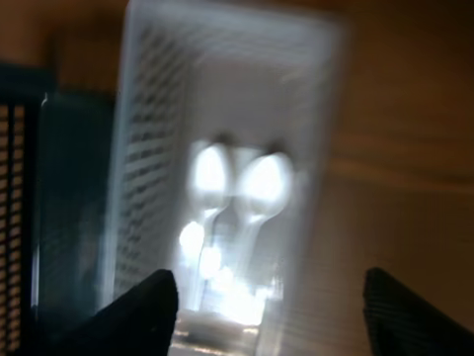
Operator: tcp to the large white spoon @ (264, 187) along the approach axis, how far
I need it in centimetres. Tell me briefly.
Robot: 18.5 centimetres or so.
Operator: Within 3 centimetres, is the end effector aimed at the large white spoon @ (264, 187)?
Robot: No.
